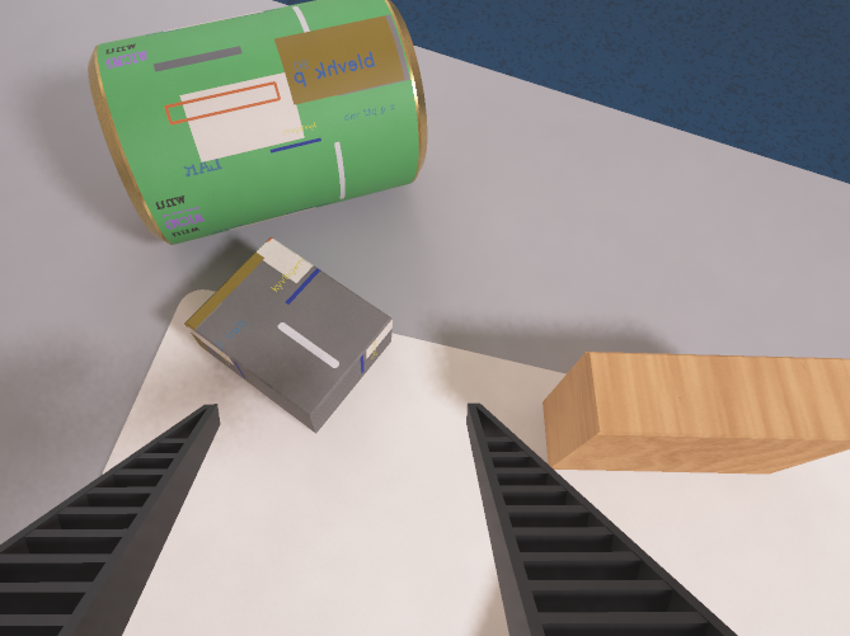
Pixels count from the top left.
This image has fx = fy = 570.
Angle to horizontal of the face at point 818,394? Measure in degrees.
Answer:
0°.
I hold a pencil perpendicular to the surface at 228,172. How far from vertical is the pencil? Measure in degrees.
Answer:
67°.
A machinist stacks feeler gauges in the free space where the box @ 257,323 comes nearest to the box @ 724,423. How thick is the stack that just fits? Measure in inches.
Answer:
2.5 in.
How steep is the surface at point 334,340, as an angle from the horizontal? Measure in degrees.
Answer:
0°.
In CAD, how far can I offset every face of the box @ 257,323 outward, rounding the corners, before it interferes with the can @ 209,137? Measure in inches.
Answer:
0.3 in.
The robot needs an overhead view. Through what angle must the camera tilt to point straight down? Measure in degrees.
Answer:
27°.
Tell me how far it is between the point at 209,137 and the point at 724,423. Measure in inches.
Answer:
7.3 in.
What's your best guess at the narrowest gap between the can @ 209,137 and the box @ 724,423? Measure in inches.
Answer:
3.9 in.
